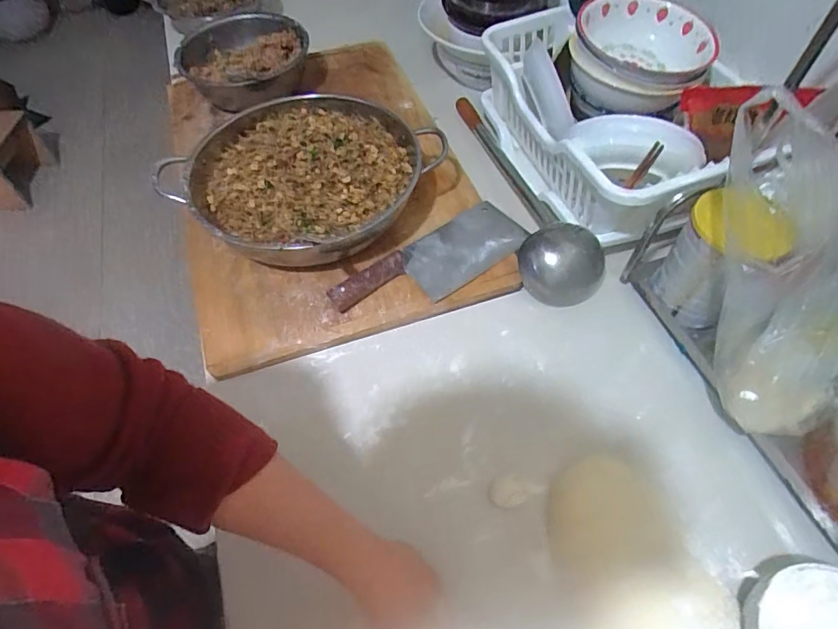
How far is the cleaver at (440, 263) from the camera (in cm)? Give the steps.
Edges: (339, 312), (506, 215)
Real span ~ 26.4 cm
Span in pixels = sqrt((506 - 339)**2 + (312 - 215)**2) = 193 px
Focal length ~ 480 px
Depth = focal length * real span / span in pixels = 480 * 26.4 / 193 = 65.7 cm
